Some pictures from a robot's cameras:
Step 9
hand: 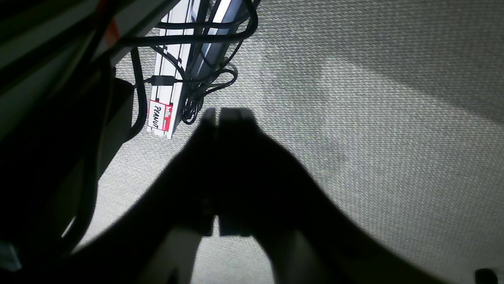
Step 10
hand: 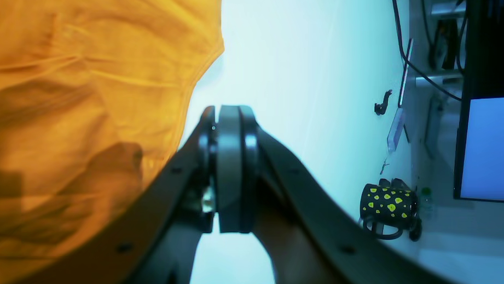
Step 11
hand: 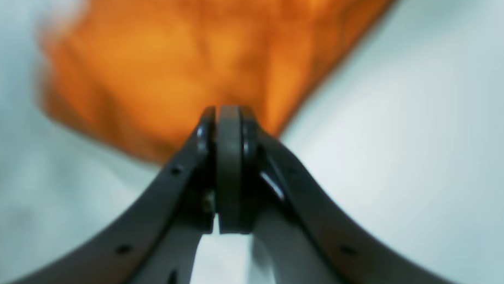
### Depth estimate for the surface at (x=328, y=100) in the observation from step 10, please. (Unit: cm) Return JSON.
{"estimate_cm": 44.2}

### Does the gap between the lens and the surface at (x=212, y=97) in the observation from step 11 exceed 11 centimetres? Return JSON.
{"estimate": true}

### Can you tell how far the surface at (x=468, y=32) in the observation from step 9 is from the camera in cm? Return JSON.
{"estimate_cm": 49.2}

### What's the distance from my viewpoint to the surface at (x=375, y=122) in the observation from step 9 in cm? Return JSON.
{"estimate_cm": 61.2}

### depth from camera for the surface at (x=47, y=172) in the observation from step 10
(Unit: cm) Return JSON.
{"estimate_cm": 15.1}

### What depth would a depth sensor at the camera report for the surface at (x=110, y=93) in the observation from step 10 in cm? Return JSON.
{"estimate_cm": 17.6}

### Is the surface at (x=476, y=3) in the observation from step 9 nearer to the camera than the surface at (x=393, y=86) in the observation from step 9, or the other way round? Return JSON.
{"estimate": "surface at (x=476, y=3) in the observation from step 9"}

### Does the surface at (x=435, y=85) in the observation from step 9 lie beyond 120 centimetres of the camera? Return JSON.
{"estimate": false}

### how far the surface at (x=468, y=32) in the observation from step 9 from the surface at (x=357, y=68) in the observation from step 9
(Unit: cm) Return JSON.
{"estimate_cm": 16.9}

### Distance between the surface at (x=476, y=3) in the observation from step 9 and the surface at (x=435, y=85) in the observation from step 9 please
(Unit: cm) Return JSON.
{"estimate_cm": 13.7}

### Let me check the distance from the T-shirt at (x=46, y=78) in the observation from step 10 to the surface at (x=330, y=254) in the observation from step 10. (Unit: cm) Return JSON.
{"estimate_cm": 15.7}

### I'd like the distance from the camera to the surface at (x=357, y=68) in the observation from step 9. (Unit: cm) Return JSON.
{"estimate_cm": 54.2}

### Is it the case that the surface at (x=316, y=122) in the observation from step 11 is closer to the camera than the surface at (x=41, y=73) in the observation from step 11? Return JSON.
{"estimate": true}

